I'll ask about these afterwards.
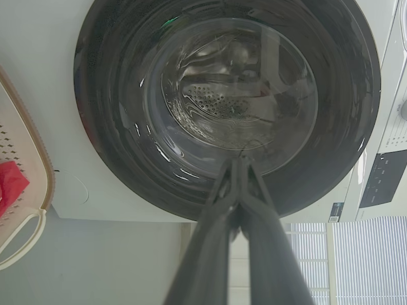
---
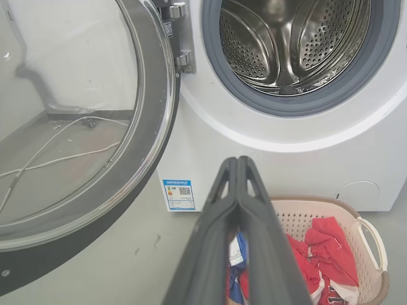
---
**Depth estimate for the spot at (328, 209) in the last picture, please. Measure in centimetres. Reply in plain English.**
I'd estimate 53 cm.

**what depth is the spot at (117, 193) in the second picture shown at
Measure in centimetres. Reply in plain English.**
I'd say 35 cm.

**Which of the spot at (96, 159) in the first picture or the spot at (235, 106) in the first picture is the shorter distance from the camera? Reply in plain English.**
the spot at (235, 106) in the first picture

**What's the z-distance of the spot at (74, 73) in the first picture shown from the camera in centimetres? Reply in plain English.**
It's roughly 43 cm from the lens.

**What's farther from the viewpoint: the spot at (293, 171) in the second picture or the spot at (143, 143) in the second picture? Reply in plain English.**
The more distant is the spot at (293, 171) in the second picture.

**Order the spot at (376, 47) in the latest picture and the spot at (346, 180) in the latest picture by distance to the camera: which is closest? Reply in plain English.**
That would be the spot at (376, 47) in the latest picture.

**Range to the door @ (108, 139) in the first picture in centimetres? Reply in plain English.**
Estimated at 48 cm.

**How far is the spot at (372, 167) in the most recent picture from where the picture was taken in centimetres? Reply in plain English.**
Around 53 cm.

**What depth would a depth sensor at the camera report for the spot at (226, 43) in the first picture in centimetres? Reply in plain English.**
Around 42 cm.

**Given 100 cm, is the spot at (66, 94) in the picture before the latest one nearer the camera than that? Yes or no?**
yes

